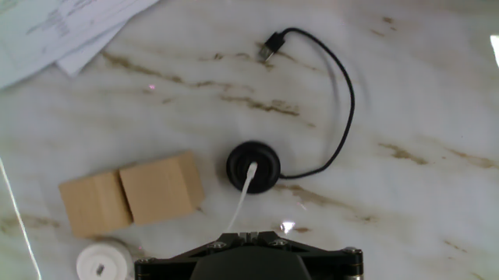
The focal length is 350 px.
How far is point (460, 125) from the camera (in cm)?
37.9
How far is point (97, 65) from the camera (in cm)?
39.6
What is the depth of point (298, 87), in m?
0.385
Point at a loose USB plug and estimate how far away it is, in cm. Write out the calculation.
Pixel: (269, 45)
Endpoints: (262, 57), (281, 35)
Apparent size = √((281 - 262)² + (57 - 35)²) = 29 px
Physical size ≈ 3.1 cm
Depth = focal length · physical size / apparent size = 350 · 3.1 / 29 = 37.4 cm
